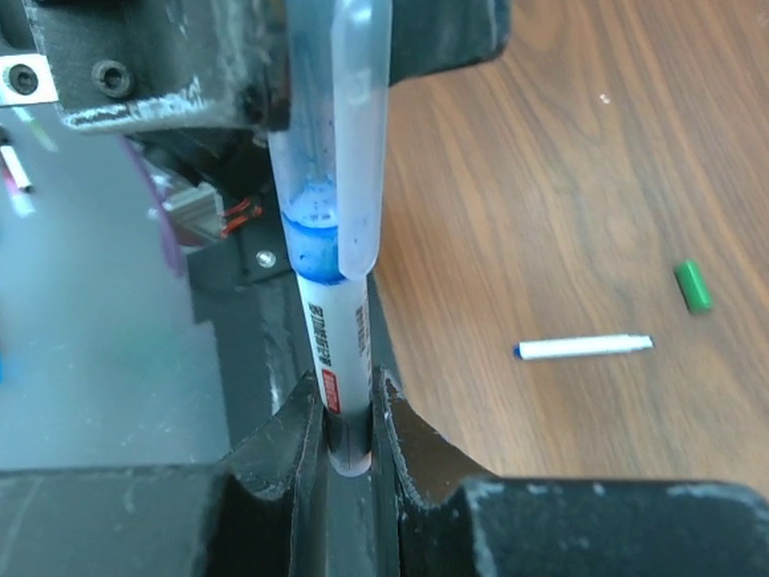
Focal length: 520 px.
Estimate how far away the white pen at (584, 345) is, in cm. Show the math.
True span ≈ 8.4 cm
Edge pixels: (514, 351), (652, 341)
Apparent span = √((652 - 514)² + (351 - 341)²) = 138 px
Depth = focal length × true span / apparent span = 520 × 8.4 / 138 = 31.7 cm
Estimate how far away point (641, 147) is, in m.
0.351
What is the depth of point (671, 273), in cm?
33.0
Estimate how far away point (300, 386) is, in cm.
12.4
